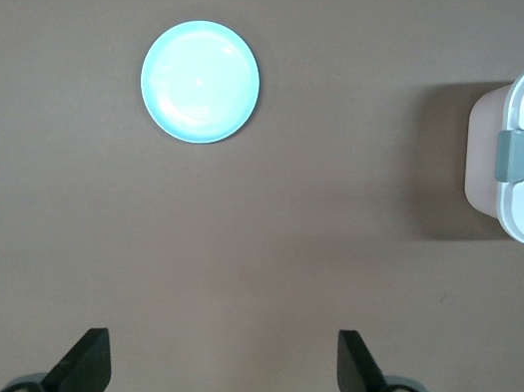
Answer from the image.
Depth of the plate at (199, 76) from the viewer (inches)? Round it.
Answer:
Depth: 24 in.
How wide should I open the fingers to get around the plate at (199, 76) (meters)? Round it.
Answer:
It measures about 0.18 m.
